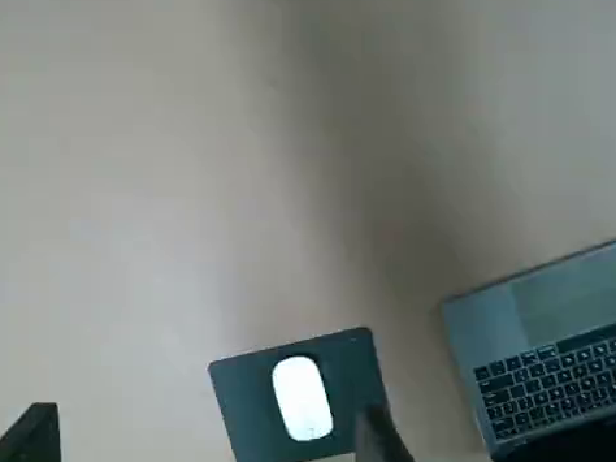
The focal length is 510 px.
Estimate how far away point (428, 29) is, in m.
0.548
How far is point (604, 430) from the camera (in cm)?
61.4
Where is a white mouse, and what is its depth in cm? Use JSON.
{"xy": [302, 398], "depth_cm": 62.9}
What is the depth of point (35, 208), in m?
0.615
